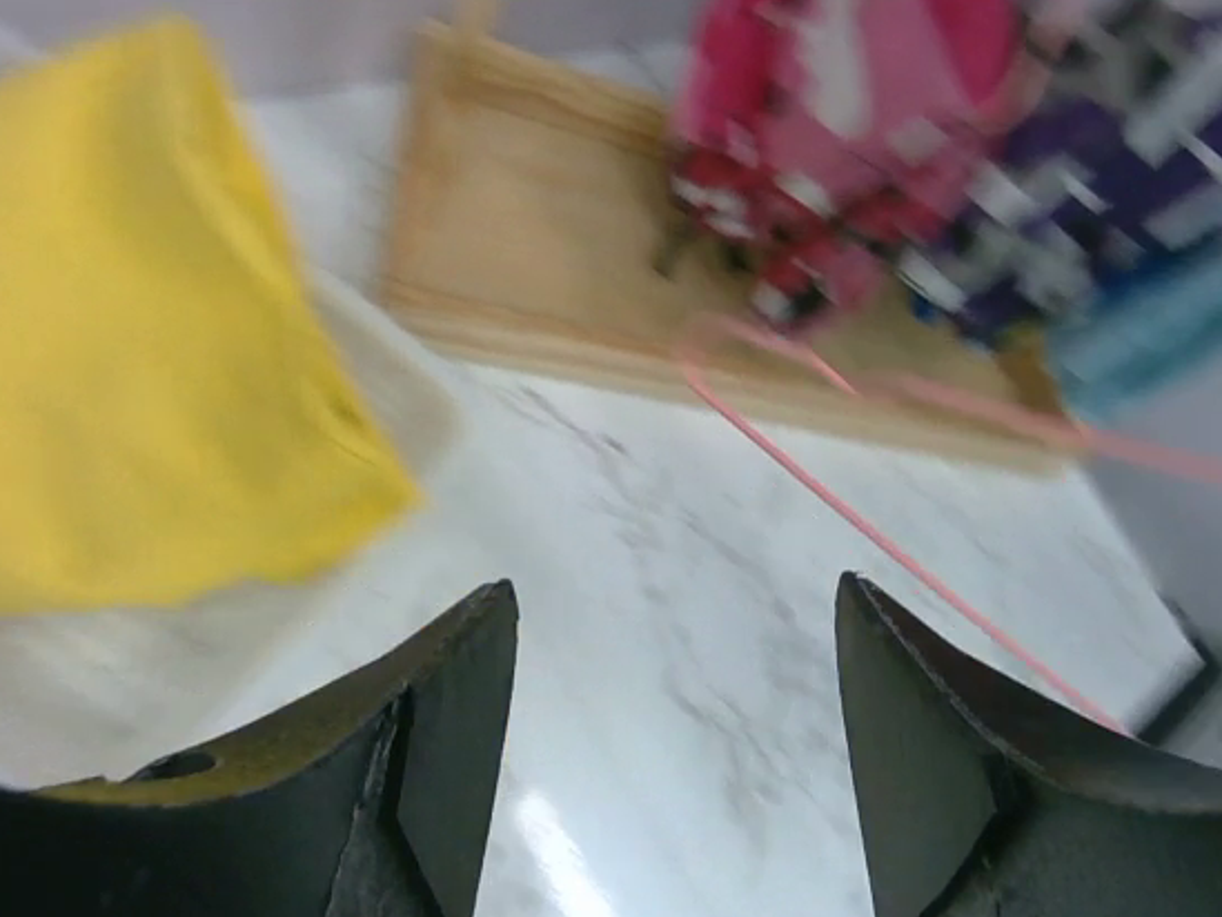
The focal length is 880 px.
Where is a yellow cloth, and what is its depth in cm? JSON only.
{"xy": [172, 444], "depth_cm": 36.3}
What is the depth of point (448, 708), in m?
0.11
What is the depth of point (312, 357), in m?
0.37
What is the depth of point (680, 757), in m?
0.54
